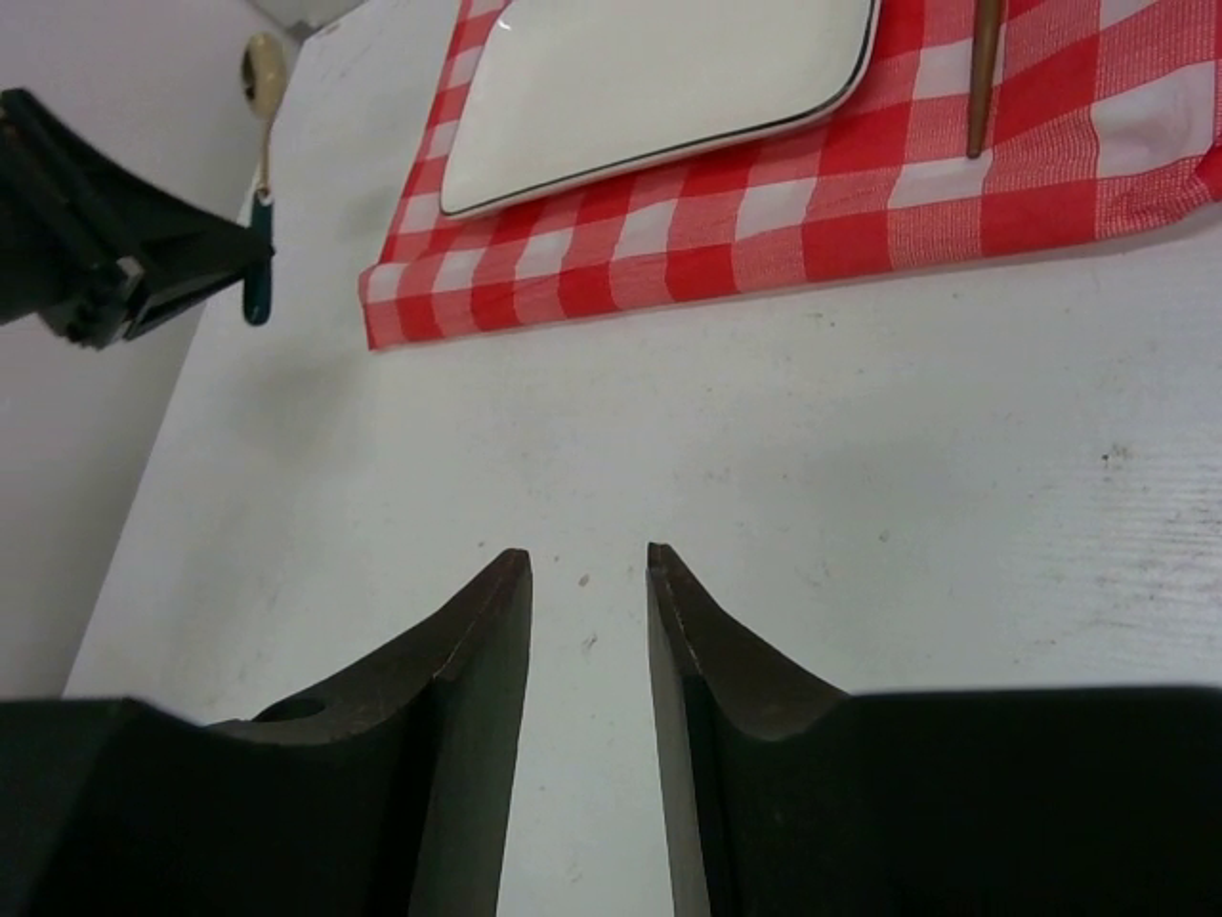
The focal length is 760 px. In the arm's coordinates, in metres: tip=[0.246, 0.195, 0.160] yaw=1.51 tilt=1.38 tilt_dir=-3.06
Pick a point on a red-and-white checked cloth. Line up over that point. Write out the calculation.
Red-and-white checked cloth: at (1104, 128)
Going straight down, the gripper lands at: (852, 669)
Gap right in the picture ≈ 0.114 m
Gap up in the picture ≈ 0.144 m
Picture right, in the arm's axes = (cos(yaw), sin(yaw)) = (cos(1.51), sin(1.51)) = (0.061, 0.998)
Picture up, in the arm's axes = (-sin(yaw), cos(yaw)) = (-0.998, 0.061)
Move = gap right · picture right + gap up · picture up = 0.114 · (0.061, 0.998) + 0.144 · (-0.998, 0.061) = (-0.137, 0.123) m
Goal = tip + move = (0.246, 0.195) + (-0.137, 0.123) = (0.109, 0.318) m
Distance to move = √((-0.137)² + 0.123²) = 0.184 m
Already lined up (within 0.02 m)? 0.184 ≥ 0.02, so no
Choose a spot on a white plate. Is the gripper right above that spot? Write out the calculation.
White plate: at (592, 90)
Going straight down, the gripper lands at: (852, 669)
Gap right in the picture ≈ -0.082 m
Gap up in the picture ≈ 0.309 m
Picture right, in the arm's axes = (cos(yaw), sin(yaw)) = (cos(1.51), sin(1.51)) = (0.061, 0.998)
Picture up, in the arm's axes = (-sin(yaw), cos(yaw)) = (-0.998, 0.061)
Move = gap right · picture right + gap up · picture up = -0.082 · (0.061, 0.998) + 0.309 · (-0.998, 0.061) = (-0.313, -0.063) m
Goal = tip + move = (0.246, 0.195) + (-0.313, -0.063) = (-0.067, 0.132) m
Distance to move = √((-0.313)² + (-0.063)²) = 0.319 m
Lined up (within 0.02 m)? 0.319 ≥ 0.02, so no
